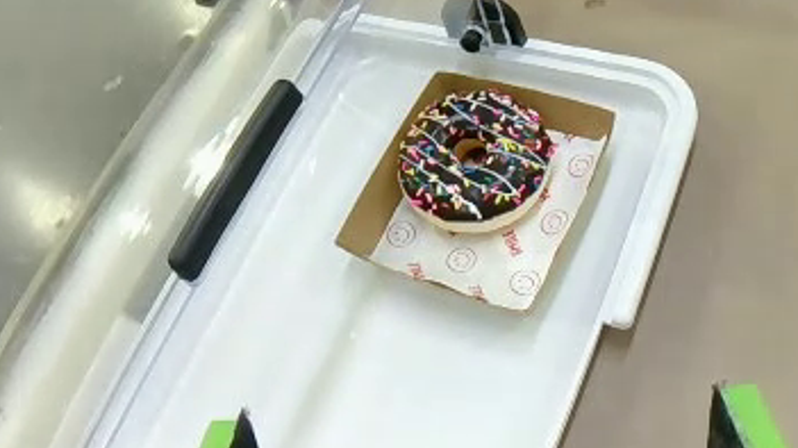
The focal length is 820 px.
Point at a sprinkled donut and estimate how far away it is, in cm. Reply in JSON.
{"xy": [478, 151], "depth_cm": 49.6}
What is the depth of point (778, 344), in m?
0.435
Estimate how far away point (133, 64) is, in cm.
201.0
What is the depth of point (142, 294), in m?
0.325
